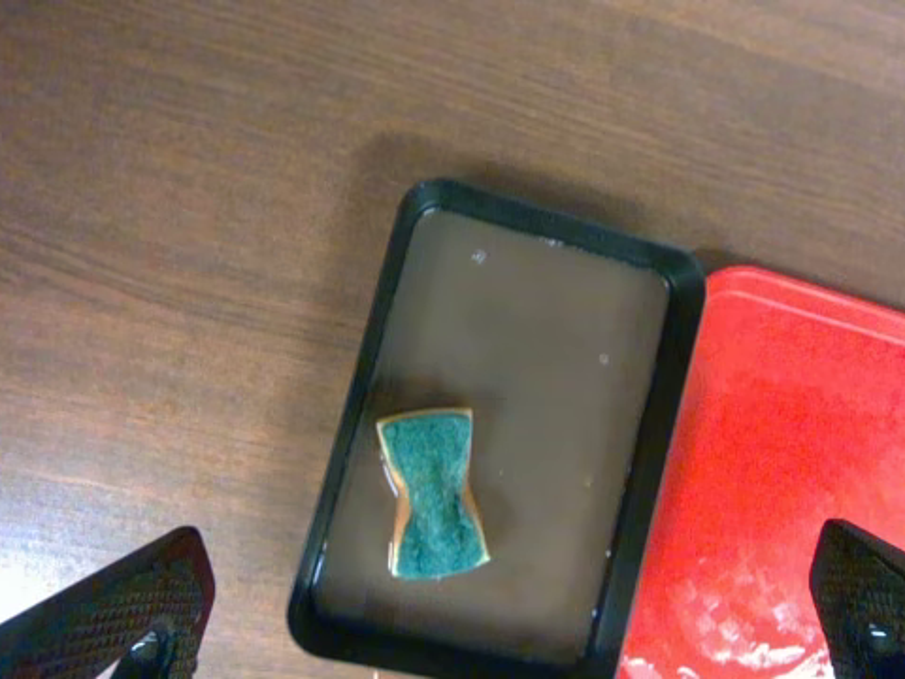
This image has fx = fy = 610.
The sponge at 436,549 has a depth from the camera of 34.5cm.
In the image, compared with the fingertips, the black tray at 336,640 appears lower.
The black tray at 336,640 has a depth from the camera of 33.9cm.
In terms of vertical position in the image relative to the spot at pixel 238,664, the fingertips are further up.
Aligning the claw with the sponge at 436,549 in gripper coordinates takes 4.4cm to the left and 18.5cm down.
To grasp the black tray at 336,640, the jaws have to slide left.
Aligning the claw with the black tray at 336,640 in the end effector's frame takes 10.0cm to the left and 22.7cm down.
